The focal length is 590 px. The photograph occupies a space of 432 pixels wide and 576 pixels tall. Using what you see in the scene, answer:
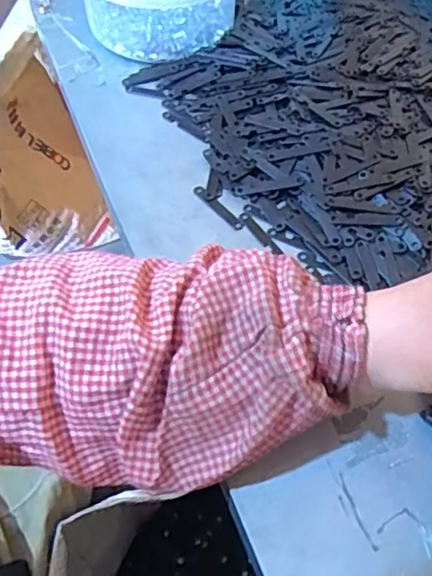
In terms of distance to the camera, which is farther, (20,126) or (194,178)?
(20,126)

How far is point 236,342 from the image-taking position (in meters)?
0.31

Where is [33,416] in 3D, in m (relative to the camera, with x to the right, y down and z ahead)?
(-0.093, 0.065, 0.320)

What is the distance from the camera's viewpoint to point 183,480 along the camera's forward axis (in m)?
0.32

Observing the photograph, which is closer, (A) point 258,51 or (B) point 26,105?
(A) point 258,51

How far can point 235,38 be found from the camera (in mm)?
537

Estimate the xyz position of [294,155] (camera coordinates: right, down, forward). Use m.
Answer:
(0.062, -0.105, 0.454)

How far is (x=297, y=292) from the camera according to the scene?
0.31 metres

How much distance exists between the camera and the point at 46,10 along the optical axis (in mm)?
582

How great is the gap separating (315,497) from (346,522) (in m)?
0.02

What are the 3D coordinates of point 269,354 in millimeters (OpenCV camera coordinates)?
(26, 31, 291)

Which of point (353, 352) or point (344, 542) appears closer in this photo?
point (353, 352)

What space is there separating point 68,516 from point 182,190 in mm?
301

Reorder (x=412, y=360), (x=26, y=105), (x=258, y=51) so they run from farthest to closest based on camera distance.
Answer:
1. (x=26, y=105)
2. (x=258, y=51)
3. (x=412, y=360)

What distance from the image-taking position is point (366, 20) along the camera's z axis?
1.842ft

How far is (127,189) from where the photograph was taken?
45.8 centimetres

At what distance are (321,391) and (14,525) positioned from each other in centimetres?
38.2

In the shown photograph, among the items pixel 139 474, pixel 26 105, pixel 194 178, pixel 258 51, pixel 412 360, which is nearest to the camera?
pixel 412 360

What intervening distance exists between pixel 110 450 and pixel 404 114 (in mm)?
346

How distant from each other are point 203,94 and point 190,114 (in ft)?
0.09

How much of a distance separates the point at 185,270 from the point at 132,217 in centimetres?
12.8

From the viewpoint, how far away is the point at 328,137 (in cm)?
45.7

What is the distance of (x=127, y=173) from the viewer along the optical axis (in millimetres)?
467
